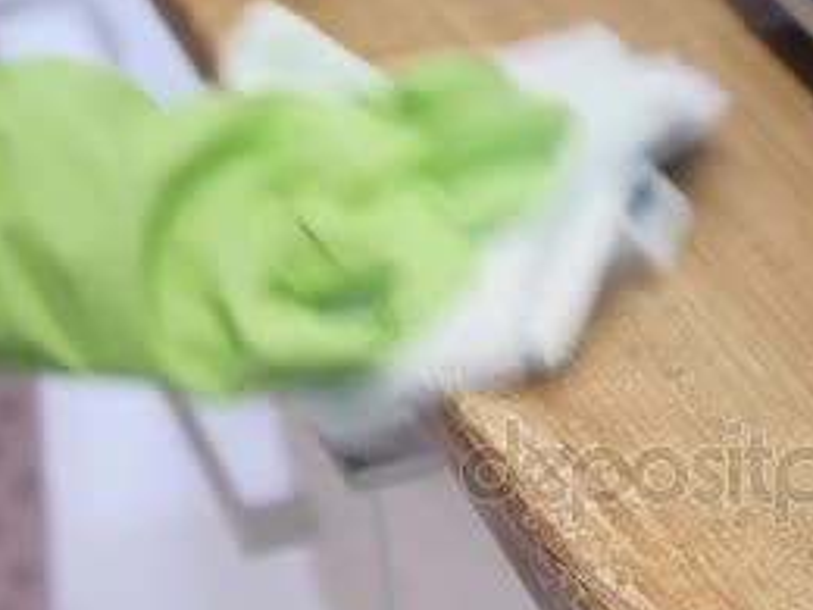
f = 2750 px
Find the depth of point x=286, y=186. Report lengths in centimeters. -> 93.3
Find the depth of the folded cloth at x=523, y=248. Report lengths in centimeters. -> 91.7
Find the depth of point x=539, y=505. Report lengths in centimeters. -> 85.8
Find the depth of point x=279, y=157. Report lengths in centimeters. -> 93.5
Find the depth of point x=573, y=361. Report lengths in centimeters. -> 90.1
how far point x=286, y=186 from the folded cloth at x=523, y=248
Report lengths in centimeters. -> 8.6
